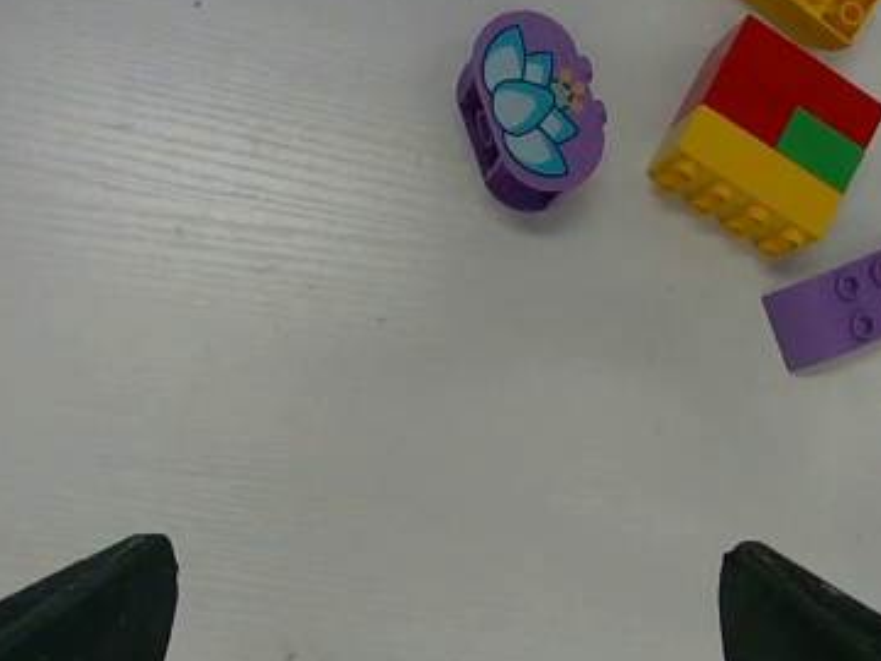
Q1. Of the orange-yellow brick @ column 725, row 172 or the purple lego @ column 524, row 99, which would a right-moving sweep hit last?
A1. The orange-yellow brick

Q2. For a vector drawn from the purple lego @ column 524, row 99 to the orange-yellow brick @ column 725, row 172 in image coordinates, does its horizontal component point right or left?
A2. Right

